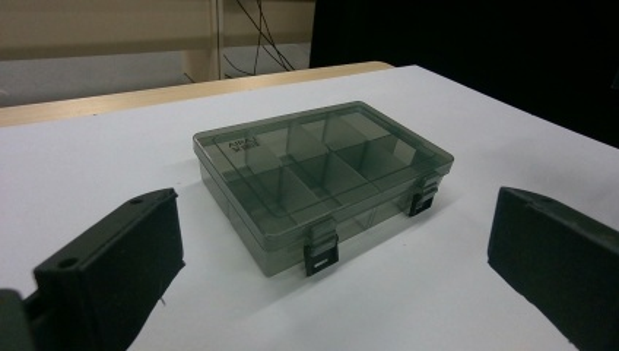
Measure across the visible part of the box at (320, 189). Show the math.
True span ≈ 20.5 cm
Edges: (223, 209), (452, 163)
Apparent span = sqrt((452 - 223)^2 + (209 - 163)^2) = 234 px
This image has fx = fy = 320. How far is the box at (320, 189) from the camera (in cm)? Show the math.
Depth = focal length * true span / apparent span = 320 * 20.5 / 234 = 28.0 cm
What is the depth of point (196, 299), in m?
0.200
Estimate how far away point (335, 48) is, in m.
1.435
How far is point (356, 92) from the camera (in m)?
0.528
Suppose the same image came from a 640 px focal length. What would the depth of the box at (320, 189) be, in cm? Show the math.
Depth = focal length * true span / apparent span = 640 * 20.5 / 234 = 56.1 cm
